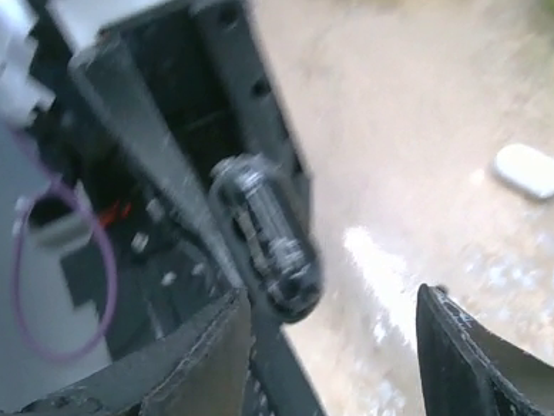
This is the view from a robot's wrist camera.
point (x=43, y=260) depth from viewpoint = 59.0 centimetres
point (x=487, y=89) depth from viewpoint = 59.4 centimetres
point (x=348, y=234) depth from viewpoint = 53.6 centimetres
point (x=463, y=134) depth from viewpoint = 56.9 centimetres
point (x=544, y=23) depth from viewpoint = 62.7 centimetres
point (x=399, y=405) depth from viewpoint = 44.2 centimetres
